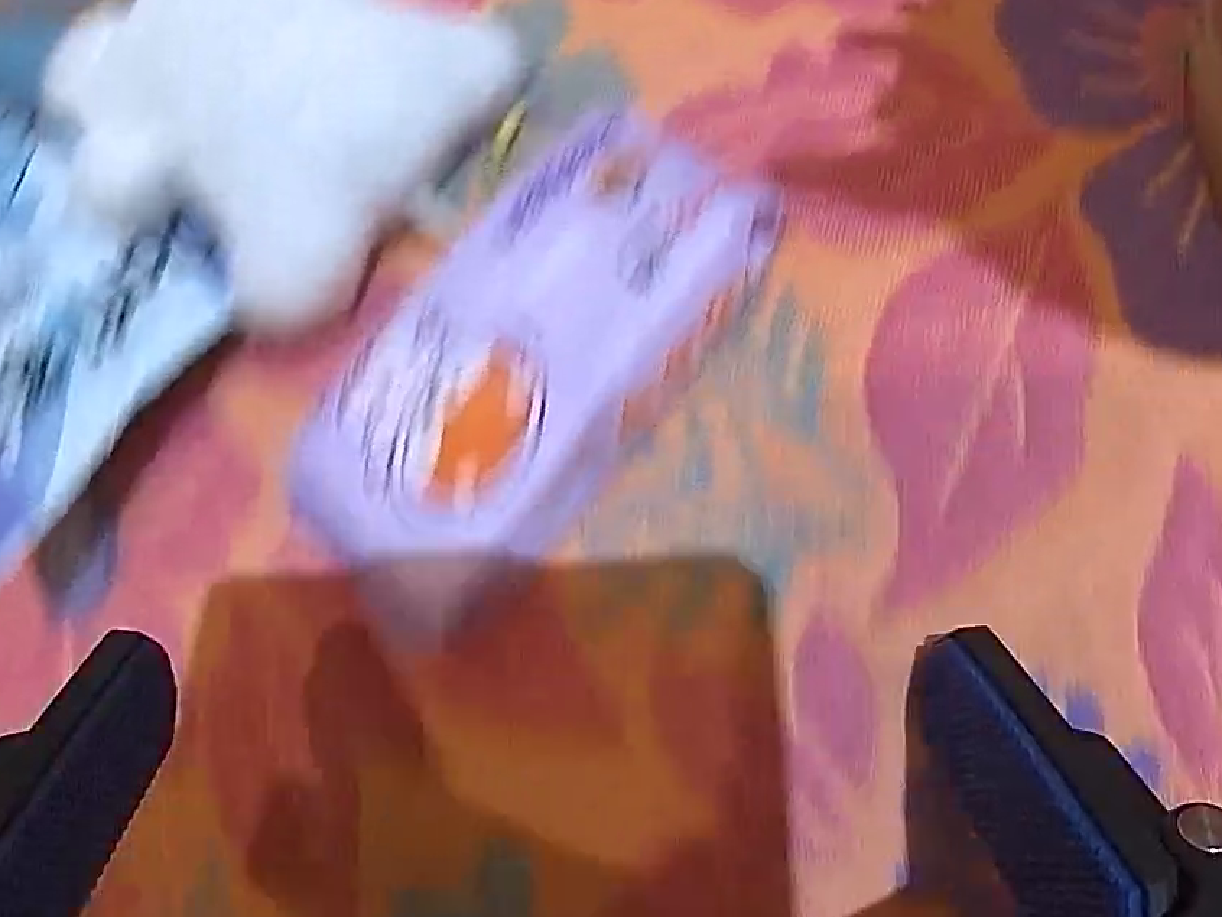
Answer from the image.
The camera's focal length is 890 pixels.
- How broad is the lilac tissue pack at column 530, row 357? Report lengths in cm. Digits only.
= 4.0
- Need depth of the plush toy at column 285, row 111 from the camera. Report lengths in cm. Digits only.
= 15.2
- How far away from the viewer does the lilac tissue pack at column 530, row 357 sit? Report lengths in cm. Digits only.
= 12.7
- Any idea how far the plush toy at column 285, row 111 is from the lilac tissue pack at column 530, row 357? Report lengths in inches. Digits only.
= 2.7
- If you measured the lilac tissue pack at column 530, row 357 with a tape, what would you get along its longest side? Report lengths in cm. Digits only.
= 8.0
